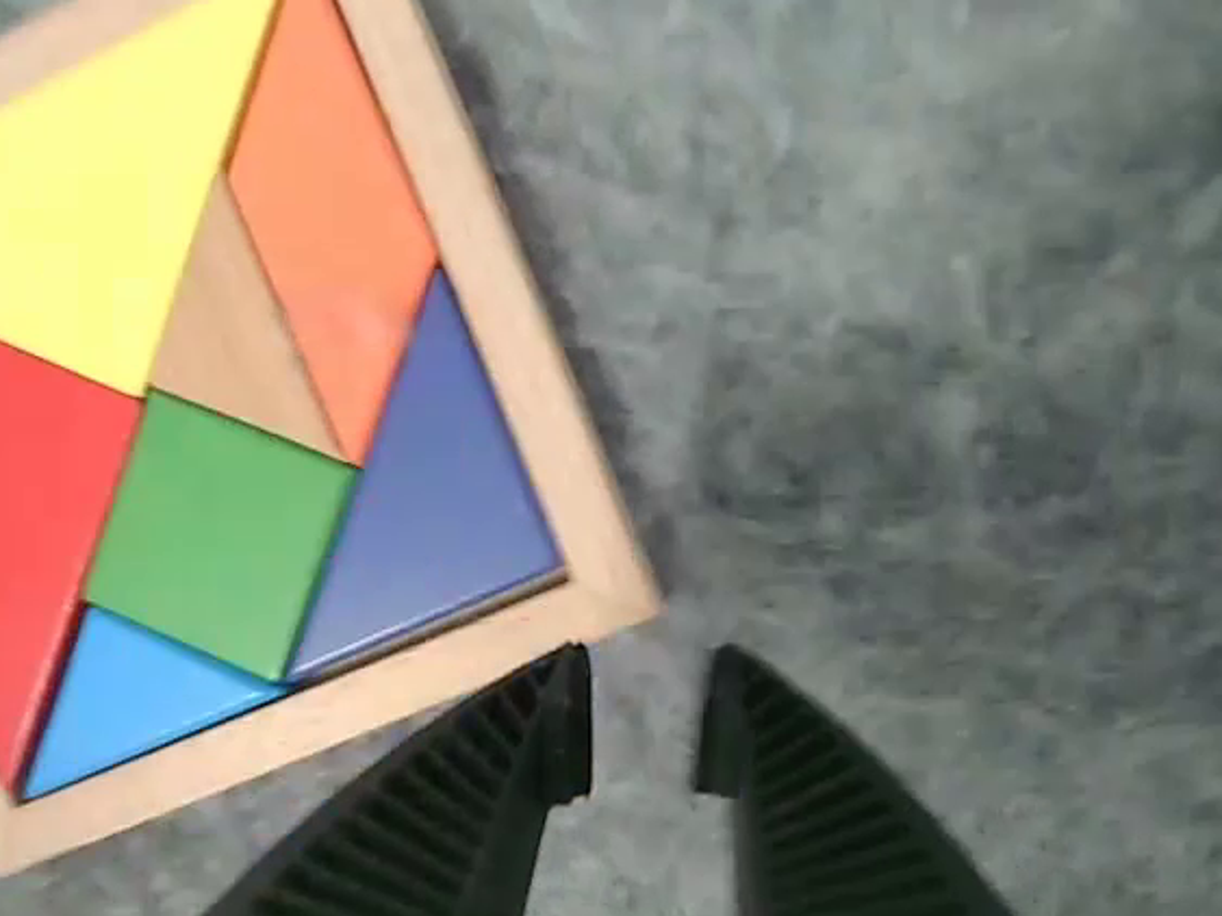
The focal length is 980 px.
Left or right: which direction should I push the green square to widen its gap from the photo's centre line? left
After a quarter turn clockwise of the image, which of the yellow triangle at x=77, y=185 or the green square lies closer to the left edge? the green square
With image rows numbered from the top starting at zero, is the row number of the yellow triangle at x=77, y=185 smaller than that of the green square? yes
